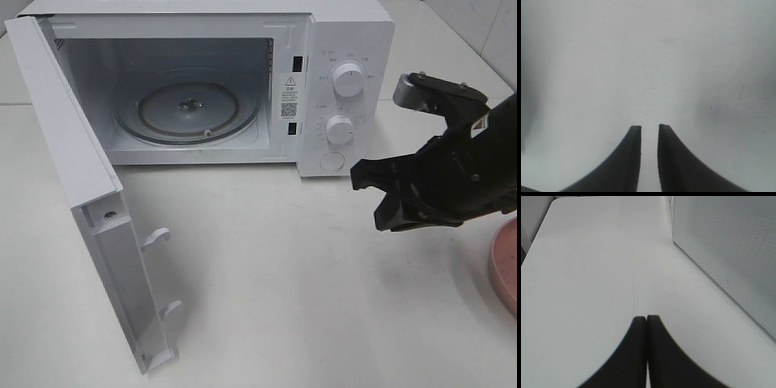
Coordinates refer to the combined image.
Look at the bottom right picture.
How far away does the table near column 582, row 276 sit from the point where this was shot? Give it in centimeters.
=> approximately 48.2 centimeters
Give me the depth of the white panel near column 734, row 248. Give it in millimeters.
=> approximately 358 millimeters
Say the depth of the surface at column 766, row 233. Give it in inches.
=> approximately 11.6 inches
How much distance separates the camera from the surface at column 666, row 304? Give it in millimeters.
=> approximately 427 millimeters
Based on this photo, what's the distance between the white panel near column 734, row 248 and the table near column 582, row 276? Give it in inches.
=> approximately 11.7 inches
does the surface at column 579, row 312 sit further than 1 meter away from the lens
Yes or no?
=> no
